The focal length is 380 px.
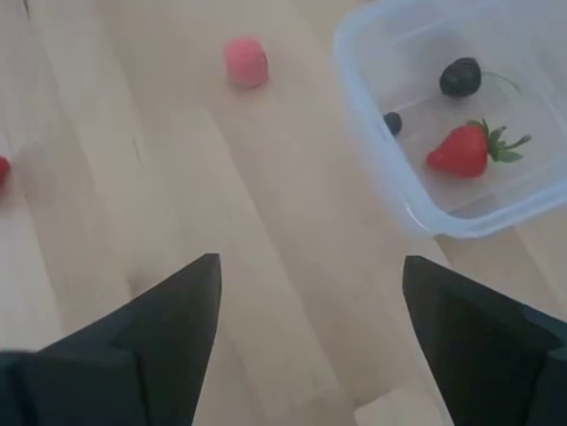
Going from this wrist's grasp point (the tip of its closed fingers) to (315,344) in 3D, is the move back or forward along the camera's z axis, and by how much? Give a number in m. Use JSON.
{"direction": "forward", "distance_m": 0.124}

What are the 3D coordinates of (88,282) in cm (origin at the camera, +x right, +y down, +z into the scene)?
(-12.7, 4.5, 24.7)

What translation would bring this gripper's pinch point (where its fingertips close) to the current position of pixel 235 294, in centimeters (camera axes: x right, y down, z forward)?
(-4.1, 3.3, 13.3)

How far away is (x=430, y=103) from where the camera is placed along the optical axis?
268 mm

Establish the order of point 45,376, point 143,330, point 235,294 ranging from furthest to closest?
point 235,294 → point 143,330 → point 45,376

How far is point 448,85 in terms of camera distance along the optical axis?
0.257 m

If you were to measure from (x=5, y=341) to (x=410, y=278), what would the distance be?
10.20 inches

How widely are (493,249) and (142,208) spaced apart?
0.758 feet

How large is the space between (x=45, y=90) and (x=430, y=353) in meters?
0.314

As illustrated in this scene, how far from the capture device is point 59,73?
287 millimetres

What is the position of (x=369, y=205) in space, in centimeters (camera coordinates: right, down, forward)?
(5.7, -0.5, 25.4)

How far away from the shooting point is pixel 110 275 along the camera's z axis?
24.7 centimetres

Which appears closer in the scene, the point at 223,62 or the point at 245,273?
the point at 245,273

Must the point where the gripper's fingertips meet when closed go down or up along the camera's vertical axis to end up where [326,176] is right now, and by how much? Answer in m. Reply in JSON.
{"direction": "up", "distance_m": 0.043}

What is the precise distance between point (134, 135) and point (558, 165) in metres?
0.291

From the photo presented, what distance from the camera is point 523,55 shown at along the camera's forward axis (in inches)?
10.85

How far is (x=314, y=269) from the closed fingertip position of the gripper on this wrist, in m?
0.136

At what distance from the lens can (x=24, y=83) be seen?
286mm

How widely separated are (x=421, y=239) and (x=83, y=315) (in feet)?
0.727

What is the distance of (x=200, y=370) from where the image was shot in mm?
87

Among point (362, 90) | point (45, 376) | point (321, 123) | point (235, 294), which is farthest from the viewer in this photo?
point (321, 123)

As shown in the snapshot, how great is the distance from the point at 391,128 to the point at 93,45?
0.767 feet

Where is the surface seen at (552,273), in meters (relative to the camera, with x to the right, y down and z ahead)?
(0.168, 0.038, 0.236)

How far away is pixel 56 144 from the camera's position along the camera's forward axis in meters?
0.272

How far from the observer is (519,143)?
0.826ft

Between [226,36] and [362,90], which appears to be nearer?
[362,90]

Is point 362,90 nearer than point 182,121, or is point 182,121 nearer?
point 362,90
